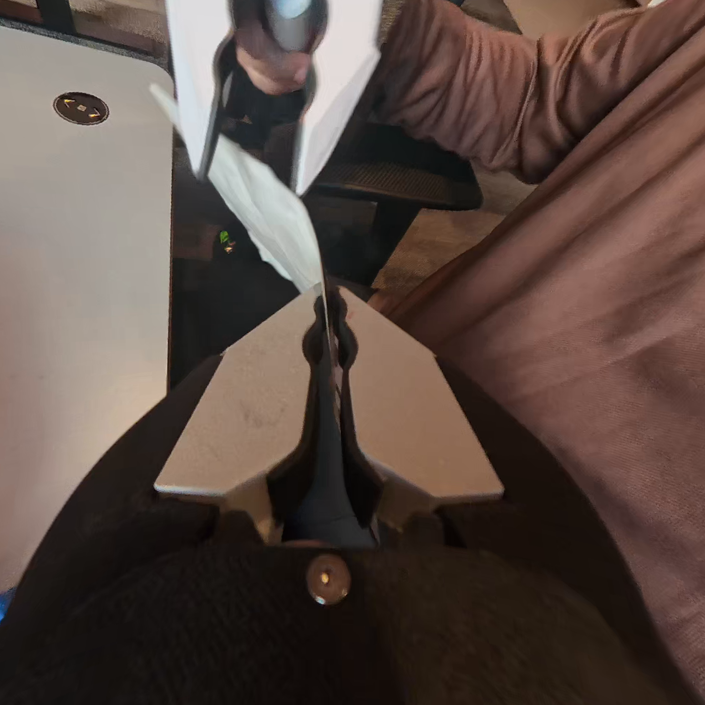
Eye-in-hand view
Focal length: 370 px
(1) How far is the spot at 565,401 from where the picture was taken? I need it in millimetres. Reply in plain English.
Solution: 213 mm from the camera.
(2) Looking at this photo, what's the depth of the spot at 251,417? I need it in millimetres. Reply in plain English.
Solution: Looks like 79 mm.
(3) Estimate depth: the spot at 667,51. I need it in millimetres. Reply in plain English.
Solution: Depth: 244 mm.
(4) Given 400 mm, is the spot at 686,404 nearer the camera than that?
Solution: yep
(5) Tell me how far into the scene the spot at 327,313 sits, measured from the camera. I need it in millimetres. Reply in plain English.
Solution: Close to 125 mm.
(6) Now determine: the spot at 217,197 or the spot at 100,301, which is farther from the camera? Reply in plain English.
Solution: It would be the spot at 217,197.
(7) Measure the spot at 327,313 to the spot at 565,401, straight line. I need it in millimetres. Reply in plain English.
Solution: approx 159 mm
